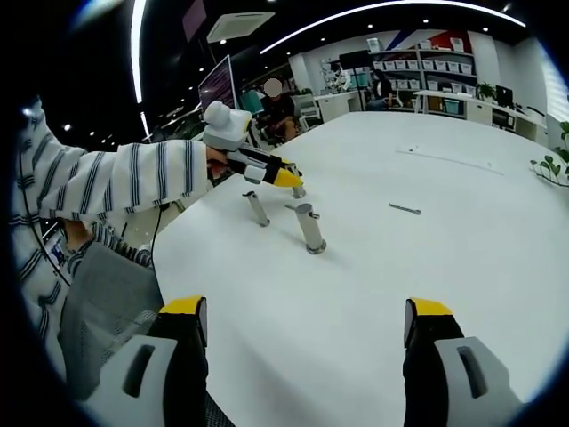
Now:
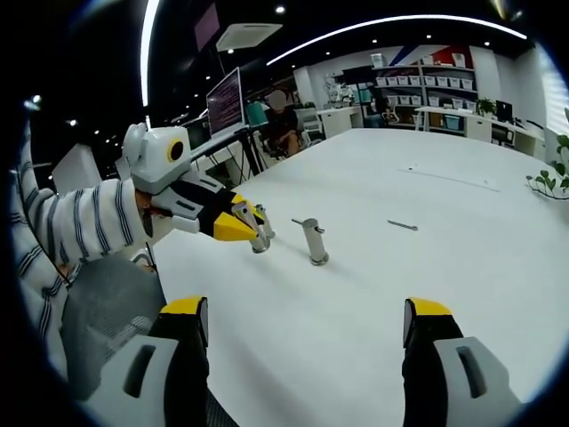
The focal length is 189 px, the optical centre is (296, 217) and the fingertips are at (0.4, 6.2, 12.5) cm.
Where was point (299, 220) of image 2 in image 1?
[292, 205]
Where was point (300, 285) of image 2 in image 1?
[296, 274]
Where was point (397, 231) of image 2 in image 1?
[397, 215]
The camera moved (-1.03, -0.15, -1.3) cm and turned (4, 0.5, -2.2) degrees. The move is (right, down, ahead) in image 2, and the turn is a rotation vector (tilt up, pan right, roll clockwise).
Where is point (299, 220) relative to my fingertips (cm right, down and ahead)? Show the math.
Same point in image 1: (292, 205)
Lens distortion: small
With the camera's turn undone = (292, 205) rotated by (-4, -0.5, 2.2) degrees = (291, 218)
Disparity in x = 291 − 299 = -8 px, too small to triangulate
Depth ≈ 35.6 cm
Right of the camera ≈ 0.6 cm
Down from the camera ≈ 0.4 cm
From the fingertips = (right, down, depth) − fingertips = (0.6, 0.4, 35.6) − (0.4, 6.2, 12.5) = (0.2, -5.8, 23.1) cm
Is that point where the fingertips would close? no
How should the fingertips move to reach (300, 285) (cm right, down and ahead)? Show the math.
Same point in image 1: (296, 274)
Lens distortion: small
With the camera's turn undone = (296, 274) rotated by (-4, -0.5, 2.2) degrees = (292, 289)
Disparity in x = 292 − 300 = -8 px, too small to triangulate
Depth ≈ 23.0 cm
Right of the camera ≈ 0.5 cm
Down from the camera ≈ 8.6 cm
From the fingertips = (right, down, depth) − fingertips = (0.5, 8.6, 23.0) − (0.4, 6.2, 12.5) = (0.1, 2.4, 10.5) cm
Is that point where the fingertips would close? no
